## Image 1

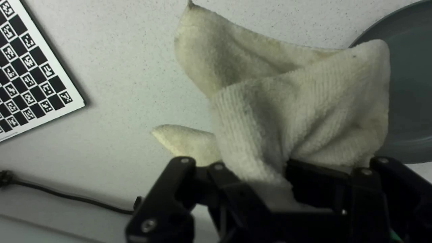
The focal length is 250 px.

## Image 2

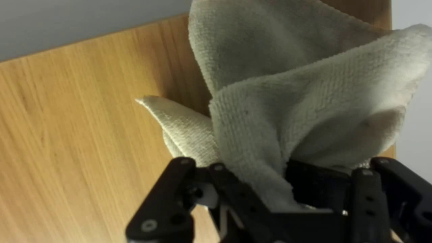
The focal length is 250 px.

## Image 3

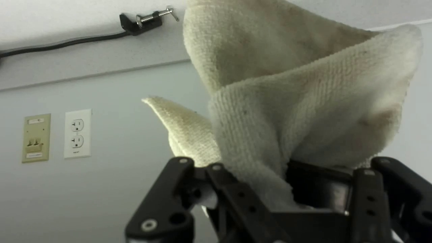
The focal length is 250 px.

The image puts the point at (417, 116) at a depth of 19.2 in.
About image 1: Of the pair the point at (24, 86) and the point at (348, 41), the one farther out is the point at (24, 86).
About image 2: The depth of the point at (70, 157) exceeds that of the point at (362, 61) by 3.3 in.
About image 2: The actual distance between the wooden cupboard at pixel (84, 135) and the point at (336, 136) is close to 7.1 in.
